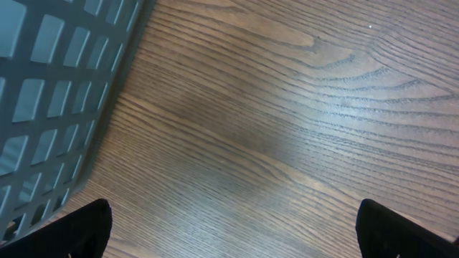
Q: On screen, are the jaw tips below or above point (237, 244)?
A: above
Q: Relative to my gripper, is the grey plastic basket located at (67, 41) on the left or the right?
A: left
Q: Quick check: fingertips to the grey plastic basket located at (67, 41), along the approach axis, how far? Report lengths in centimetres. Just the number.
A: 8.0
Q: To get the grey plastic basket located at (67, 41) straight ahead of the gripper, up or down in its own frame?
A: up
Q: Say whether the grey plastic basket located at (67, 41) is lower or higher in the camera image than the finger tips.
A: higher
